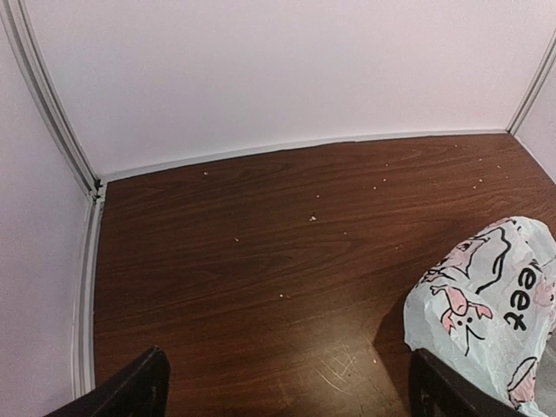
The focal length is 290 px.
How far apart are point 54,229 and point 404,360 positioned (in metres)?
0.561

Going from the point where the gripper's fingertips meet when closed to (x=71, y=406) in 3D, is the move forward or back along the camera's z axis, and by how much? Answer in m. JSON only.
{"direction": "back", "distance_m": 0.043}

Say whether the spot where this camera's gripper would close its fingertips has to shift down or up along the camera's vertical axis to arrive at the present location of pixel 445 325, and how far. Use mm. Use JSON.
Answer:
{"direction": "down", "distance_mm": 53}

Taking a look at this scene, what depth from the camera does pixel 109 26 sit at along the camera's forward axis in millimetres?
316

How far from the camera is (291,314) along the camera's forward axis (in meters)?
0.369

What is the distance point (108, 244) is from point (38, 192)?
0.477ft

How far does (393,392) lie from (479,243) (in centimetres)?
22.4

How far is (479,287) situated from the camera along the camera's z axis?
279 millimetres

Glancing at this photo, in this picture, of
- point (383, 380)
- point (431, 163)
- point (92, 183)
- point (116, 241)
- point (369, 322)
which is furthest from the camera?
point (431, 163)

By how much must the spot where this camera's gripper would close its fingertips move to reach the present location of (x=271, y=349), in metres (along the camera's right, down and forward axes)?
(-0.018, 0.111, 0.246)

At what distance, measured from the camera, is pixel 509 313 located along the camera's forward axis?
23.0cm

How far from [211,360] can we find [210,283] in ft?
0.351

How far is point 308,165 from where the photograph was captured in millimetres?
543

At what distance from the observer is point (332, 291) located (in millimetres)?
391

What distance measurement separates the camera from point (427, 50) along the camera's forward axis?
1.584ft

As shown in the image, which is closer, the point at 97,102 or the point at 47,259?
the point at 47,259

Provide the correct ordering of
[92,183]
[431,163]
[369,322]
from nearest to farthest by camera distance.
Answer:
[369,322]
[92,183]
[431,163]

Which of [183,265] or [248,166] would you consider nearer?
[183,265]

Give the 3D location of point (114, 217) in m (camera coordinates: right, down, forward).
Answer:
(-0.297, 0.000, 0.449)

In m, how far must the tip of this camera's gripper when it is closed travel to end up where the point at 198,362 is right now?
0.283

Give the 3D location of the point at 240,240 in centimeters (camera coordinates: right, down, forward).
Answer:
(-6.8, 3.4, 43.5)

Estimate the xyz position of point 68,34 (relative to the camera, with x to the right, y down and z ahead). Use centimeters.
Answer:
(-32.8, -27.7, 29.6)

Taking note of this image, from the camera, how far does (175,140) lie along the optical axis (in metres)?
0.514

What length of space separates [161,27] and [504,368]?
1.951 feet

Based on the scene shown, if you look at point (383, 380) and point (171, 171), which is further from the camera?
point (171, 171)

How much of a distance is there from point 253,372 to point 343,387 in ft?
0.368

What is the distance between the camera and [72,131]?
421 mm
